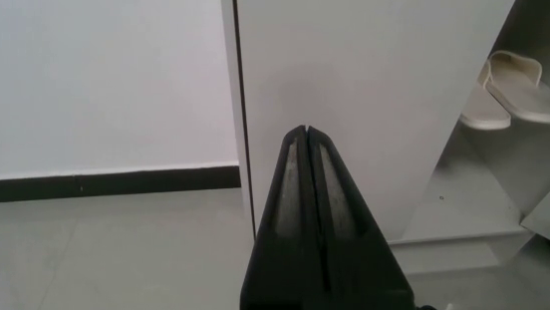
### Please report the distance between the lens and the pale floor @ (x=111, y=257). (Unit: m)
Approximately 0.665 metres

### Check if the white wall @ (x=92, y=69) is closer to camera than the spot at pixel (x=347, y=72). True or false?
False

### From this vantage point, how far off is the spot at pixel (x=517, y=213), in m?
Approximately 0.567 metres

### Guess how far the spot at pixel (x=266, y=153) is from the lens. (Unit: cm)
Approximately 35.1 centimetres

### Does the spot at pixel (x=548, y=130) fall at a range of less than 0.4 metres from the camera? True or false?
False

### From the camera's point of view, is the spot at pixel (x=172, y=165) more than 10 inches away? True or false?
True

